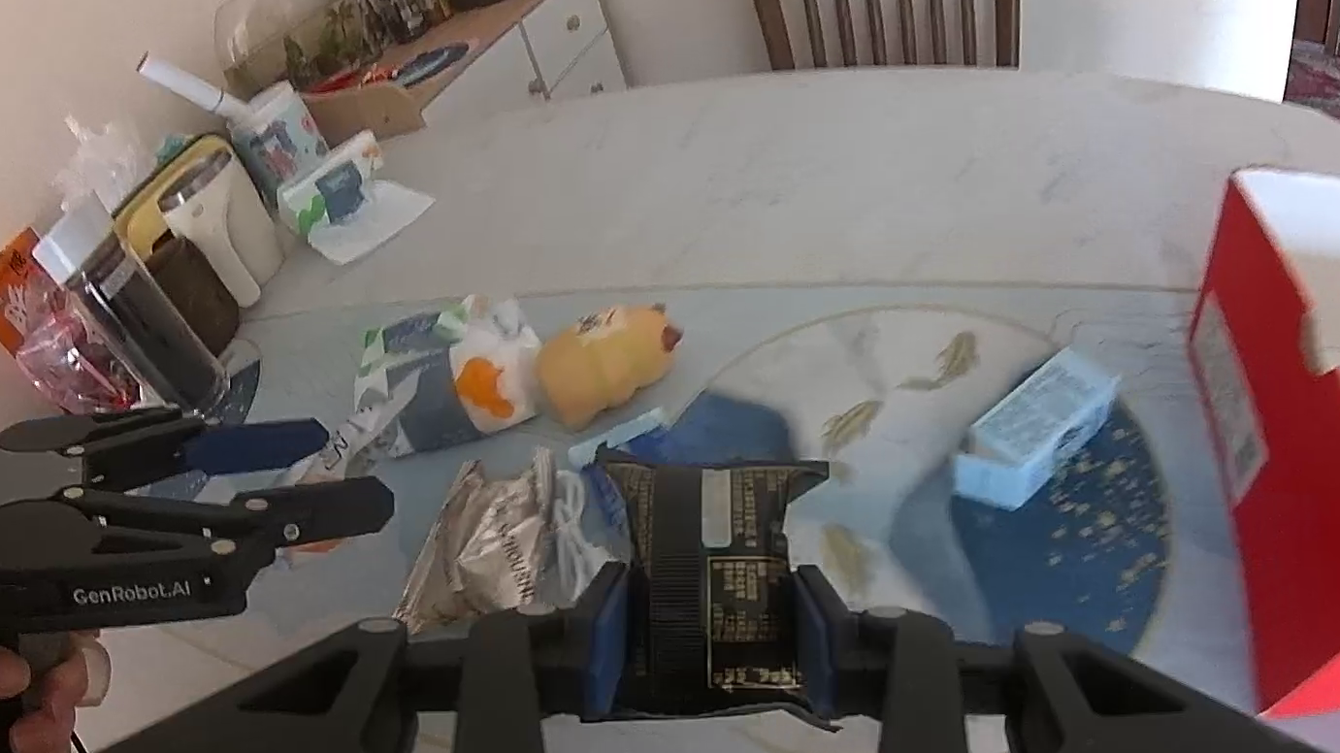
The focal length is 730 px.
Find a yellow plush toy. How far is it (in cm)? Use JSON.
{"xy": [608, 369], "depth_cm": 36.4}
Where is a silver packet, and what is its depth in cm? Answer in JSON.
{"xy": [498, 542], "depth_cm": 30.0}
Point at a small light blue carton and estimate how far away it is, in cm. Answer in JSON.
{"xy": [1039, 432], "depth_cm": 28.5}
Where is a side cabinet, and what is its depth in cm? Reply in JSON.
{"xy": [498, 30], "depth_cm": 89.9}
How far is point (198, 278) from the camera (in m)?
0.518
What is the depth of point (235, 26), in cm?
72.7
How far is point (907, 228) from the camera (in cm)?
43.9
